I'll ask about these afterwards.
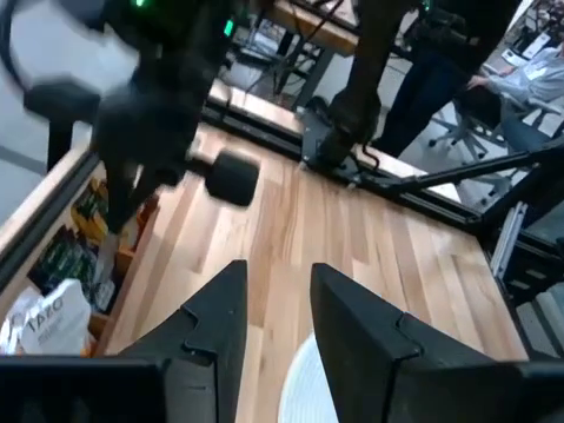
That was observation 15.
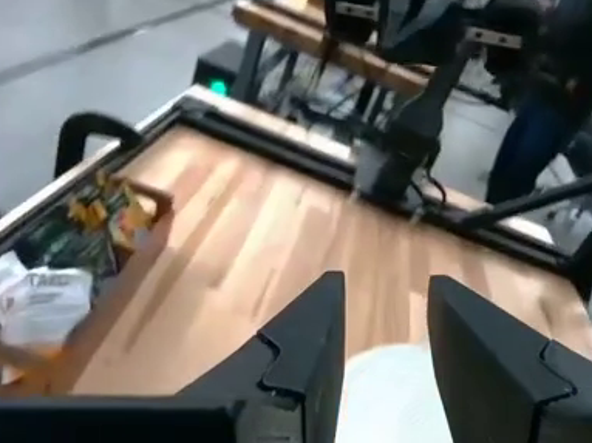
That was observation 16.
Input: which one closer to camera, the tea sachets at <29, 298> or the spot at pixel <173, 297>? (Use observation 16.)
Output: The tea sachets at <29, 298>
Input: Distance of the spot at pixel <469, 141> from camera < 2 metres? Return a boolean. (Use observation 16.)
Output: False
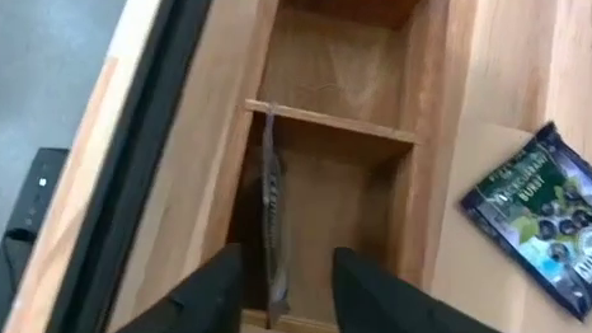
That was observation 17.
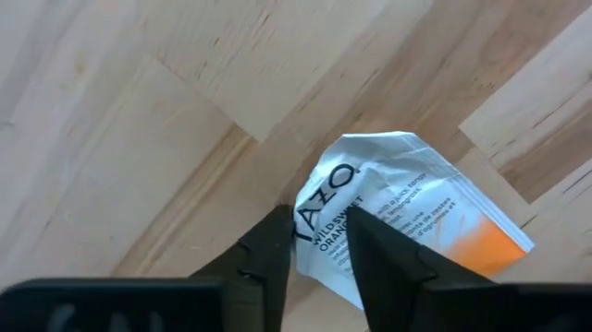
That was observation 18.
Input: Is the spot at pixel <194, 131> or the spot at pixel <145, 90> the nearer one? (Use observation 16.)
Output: The spot at pixel <194, 131>
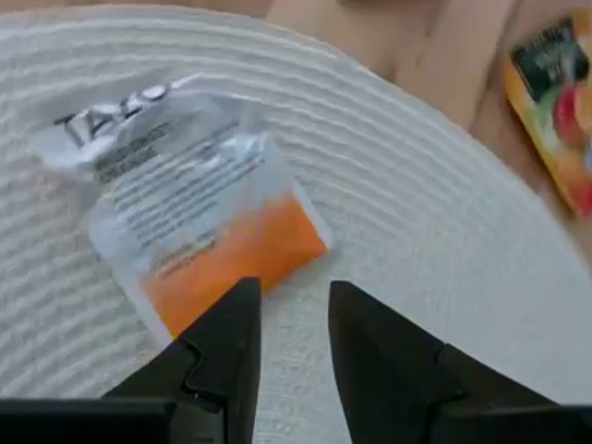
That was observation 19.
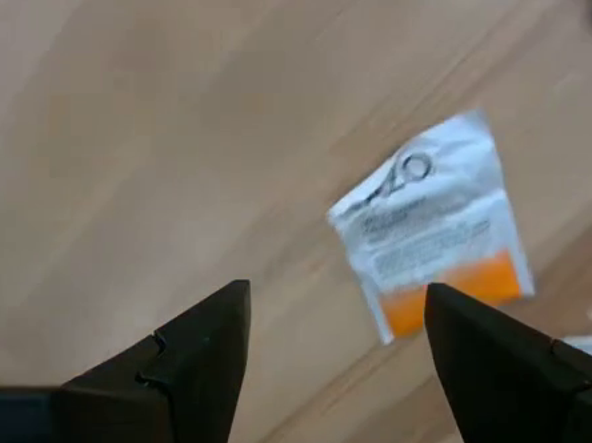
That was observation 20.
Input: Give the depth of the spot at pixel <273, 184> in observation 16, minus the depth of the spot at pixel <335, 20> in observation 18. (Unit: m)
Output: 0.70 metres
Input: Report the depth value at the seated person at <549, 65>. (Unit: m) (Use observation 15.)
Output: 2.97 metres
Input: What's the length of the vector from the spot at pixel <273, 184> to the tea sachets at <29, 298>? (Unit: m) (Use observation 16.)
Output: 0.45 metres
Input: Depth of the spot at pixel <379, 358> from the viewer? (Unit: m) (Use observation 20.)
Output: 0.18 metres
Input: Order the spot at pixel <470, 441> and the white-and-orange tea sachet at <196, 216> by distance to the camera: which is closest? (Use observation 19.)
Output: The spot at pixel <470, 441>
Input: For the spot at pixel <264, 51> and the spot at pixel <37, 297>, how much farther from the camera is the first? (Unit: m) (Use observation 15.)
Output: 2.50 metres
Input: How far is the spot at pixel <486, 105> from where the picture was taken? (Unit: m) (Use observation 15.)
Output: 3.16 metres
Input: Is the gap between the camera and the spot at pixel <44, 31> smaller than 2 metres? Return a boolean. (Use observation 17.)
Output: True
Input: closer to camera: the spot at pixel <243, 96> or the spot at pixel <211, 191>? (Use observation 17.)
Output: The spot at pixel <243, 96>
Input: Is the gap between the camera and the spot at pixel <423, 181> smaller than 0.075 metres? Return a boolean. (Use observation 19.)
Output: False
